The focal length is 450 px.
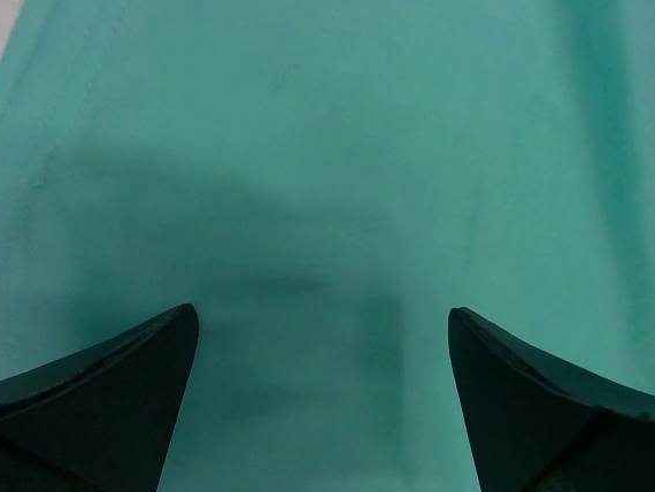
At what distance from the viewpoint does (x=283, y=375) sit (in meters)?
0.17

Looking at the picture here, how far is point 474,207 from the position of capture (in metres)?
0.19

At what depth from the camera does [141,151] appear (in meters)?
0.14

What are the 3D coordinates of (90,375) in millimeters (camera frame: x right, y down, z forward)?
(-46, 25, 88)

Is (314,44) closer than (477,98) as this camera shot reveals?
Yes

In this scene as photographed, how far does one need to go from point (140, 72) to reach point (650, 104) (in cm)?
24.3

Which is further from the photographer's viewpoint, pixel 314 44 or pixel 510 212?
pixel 510 212

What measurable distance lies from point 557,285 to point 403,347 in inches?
3.38

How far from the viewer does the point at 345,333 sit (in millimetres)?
175

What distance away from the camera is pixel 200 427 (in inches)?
6.16

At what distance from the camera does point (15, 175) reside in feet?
0.44

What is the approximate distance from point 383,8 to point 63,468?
173 mm

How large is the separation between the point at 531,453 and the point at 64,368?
0.307 ft

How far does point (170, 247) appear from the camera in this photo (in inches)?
5.91

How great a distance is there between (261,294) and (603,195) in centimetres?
17.6

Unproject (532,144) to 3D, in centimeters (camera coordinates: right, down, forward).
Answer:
(9.3, -4.6, 20.3)

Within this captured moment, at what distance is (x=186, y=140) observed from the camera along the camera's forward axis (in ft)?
0.49

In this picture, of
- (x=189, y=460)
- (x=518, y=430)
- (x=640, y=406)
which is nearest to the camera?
(x=640, y=406)

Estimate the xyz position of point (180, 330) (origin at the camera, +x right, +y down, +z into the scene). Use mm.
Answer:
(-43, 25, 134)

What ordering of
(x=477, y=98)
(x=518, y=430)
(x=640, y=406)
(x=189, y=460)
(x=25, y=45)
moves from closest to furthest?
(x=640, y=406) → (x=518, y=430) → (x=25, y=45) → (x=189, y=460) → (x=477, y=98)

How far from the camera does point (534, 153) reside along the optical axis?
0.20 m

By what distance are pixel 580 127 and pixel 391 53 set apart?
0.10 meters

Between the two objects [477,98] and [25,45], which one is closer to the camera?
[25,45]
